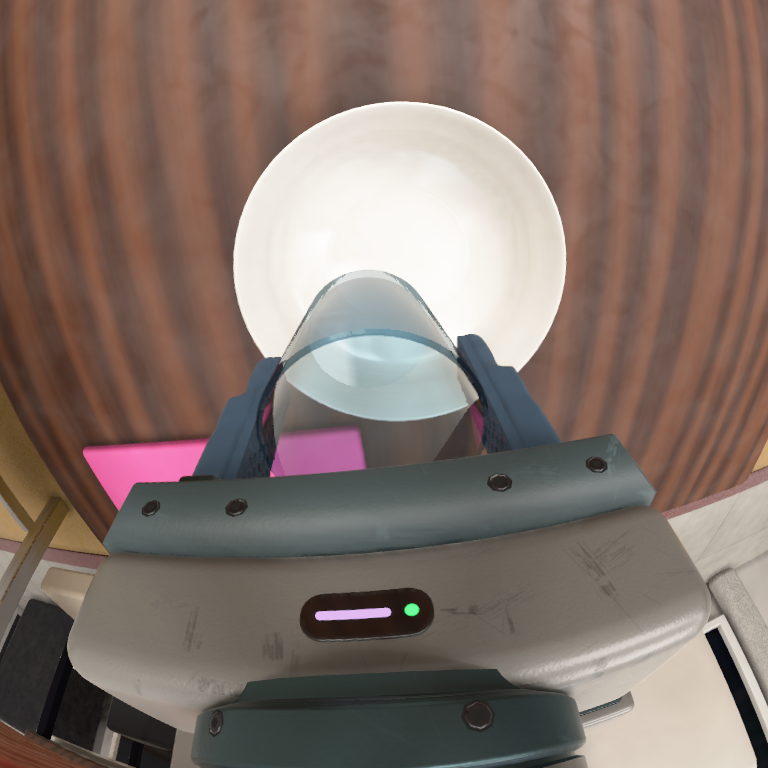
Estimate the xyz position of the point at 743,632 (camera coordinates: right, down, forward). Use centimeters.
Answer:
(189.2, 130.8, 117.3)

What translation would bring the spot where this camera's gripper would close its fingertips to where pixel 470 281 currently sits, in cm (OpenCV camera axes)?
(6.2, -5.9, 8.4)

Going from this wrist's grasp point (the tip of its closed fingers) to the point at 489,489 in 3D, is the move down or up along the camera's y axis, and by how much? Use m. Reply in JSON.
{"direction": "down", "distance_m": 0.026}

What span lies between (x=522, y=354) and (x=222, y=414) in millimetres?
174

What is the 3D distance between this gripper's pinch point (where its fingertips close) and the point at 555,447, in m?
0.099

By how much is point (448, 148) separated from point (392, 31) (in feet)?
0.286

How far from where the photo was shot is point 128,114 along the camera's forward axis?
0.181 m

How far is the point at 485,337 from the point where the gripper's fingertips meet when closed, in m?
0.117

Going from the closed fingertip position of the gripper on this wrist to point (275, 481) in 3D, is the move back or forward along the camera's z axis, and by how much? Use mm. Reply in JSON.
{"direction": "back", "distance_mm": 87}

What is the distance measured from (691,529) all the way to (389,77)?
5.922 feet

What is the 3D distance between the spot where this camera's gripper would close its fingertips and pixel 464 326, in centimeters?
11.5

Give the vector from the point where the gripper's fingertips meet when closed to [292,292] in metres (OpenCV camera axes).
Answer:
(-0.051, -0.049, 0.074)

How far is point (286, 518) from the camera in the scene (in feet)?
0.223

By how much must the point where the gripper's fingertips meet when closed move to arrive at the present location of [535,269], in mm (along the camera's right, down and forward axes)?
(95, -61, 54)

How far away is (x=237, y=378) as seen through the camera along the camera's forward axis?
0.940ft

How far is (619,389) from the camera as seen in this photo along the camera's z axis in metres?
0.308

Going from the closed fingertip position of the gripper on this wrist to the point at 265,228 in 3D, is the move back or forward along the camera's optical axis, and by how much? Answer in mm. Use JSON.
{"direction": "forward", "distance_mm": 36}

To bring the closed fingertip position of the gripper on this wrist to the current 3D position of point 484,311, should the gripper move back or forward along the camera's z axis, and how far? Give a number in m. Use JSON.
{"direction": "forward", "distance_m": 0.088}

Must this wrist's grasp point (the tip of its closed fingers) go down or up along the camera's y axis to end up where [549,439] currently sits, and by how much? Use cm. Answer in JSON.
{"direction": "down", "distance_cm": 2.2}

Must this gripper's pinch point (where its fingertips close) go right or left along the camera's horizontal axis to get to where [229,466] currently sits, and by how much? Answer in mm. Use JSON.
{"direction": "left", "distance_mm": 37}
